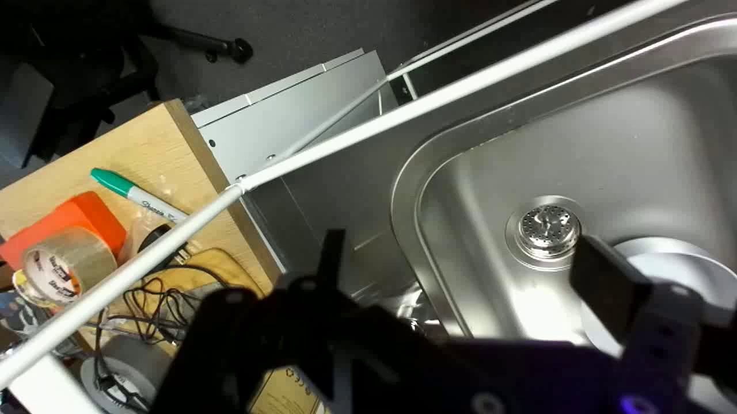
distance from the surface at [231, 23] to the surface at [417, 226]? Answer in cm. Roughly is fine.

104

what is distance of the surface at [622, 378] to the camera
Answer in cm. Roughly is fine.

7

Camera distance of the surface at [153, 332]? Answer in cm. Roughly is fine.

60

